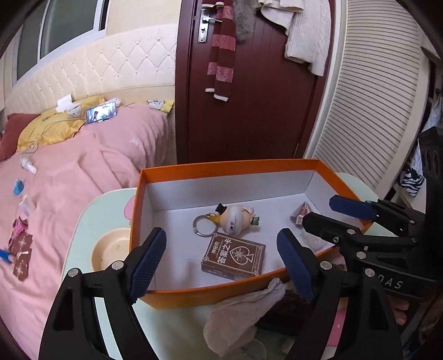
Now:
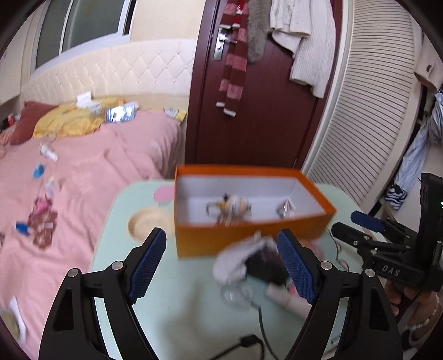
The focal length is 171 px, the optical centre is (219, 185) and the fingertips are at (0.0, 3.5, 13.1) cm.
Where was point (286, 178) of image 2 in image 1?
[301, 170]
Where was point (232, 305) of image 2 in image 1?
out of view
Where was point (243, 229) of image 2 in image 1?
[251, 282]
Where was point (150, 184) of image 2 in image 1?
[121, 194]
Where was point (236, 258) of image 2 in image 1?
[239, 320]
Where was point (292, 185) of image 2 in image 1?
[309, 179]
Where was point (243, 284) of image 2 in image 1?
[251, 344]
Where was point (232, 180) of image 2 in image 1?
[227, 179]
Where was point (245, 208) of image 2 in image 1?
[250, 221]
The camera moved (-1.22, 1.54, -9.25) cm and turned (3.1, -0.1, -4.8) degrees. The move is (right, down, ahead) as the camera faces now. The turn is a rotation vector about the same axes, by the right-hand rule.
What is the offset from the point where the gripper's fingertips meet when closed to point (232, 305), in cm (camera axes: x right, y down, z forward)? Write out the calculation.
Match in image 1: out of view, so can't triangulate
Depth by eye ≈ 15.9 cm
Right of the camera ≈ 1.4 cm
Down from the camera ≈ 13.5 cm
Offset = (right, down, depth) − fingertips = (1.4, 13.5, 15.9) − (0.0, 3.5, 13.1) = (1.4, 10.0, 2.8) cm
Between the fingers? no
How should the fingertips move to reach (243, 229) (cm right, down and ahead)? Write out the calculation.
Match in image 1: (251, 282)
Lens distortion: noticeable, but triangulation still works here
Corrected for the turn = (251, 282) rotated by (-3.1, 0.1, 4.8) degrees = (243, 297)
Shift in y = 297 − 229 = 68 px
Pixels from centre = 297 − 185 = 112 px
Depth = (focal length × move down − pixels from centre × move ahead) / shift = (171 × 1.54 − 112 × (-9.25)) / 68 = (263.34 − (-1036)) / 68 = 1299.34 / 68 = 19.1 cm
Right of the camera = (x − centre x) × depth / focal length = (243 − 219) × 19.1 / 171 = 2.7 cm
Down from the camera = (y − centre y) × depth / focal length = (229 − 185) × 19.1 / 171 = 4.9 cm
Offset = (right, down, depth) − fingertips = (2.7, 4.9, 19.1) − (0.0, 3.5, 13.1) = (2.7, 1.4, 6.0) cm
Between the fingers? no
